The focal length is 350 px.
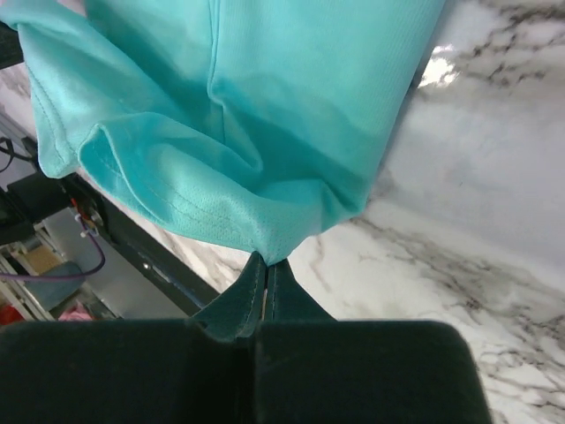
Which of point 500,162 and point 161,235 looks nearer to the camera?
point 500,162

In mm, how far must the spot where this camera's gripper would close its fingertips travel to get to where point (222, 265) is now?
184

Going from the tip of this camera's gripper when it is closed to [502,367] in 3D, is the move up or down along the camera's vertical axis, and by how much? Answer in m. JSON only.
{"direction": "down", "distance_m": 0.059}

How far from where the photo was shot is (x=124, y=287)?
2.126 feet

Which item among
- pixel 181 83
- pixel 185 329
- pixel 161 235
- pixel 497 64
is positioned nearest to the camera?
pixel 185 329

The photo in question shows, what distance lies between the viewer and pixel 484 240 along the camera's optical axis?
0.471ft

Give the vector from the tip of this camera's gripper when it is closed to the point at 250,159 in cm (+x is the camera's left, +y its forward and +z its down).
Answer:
(1.2, 3.2, -4.8)

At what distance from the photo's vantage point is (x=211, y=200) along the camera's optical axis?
13.7 centimetres

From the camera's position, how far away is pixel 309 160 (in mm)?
169

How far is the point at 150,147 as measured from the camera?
14.9 centimetres

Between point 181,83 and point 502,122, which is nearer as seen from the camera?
point 502,122

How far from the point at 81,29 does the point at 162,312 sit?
467mm

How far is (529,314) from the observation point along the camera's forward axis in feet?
0.487

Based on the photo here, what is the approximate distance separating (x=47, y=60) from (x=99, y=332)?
199 mm

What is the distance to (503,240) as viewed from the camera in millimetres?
138

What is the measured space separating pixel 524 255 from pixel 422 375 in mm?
134

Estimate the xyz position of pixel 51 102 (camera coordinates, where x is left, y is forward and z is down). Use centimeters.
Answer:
(11.6, 17.0, -5.5)

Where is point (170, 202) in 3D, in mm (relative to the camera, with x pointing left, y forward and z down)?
(48, 145, -5)

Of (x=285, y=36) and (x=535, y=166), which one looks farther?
(x=285, y=36)

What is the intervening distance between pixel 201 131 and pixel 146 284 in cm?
40.3

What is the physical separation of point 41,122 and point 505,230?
0.217 metres

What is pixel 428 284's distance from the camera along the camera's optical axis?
6.93 inches

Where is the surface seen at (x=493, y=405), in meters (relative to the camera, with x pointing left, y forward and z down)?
(-0.117, 0.193, 0.108)

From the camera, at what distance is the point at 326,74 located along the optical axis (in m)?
0.141

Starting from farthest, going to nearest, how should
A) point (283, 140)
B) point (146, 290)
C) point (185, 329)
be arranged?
point (146, 290), point (283, 140), point (185, 329)

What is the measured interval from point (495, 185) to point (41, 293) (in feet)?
3.102

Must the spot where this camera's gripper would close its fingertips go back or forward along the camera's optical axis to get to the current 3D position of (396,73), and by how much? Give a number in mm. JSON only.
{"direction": "back", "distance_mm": 25}
